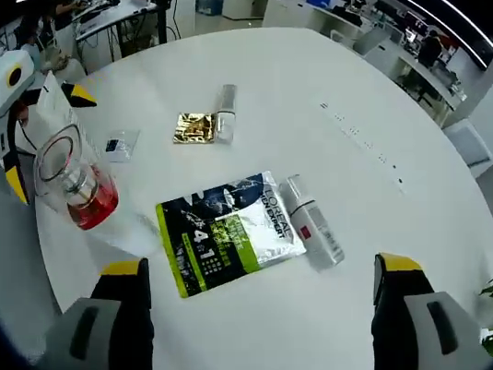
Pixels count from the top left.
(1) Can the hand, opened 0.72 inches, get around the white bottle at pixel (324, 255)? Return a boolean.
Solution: false
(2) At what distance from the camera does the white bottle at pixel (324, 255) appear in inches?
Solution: about 8.0 inches
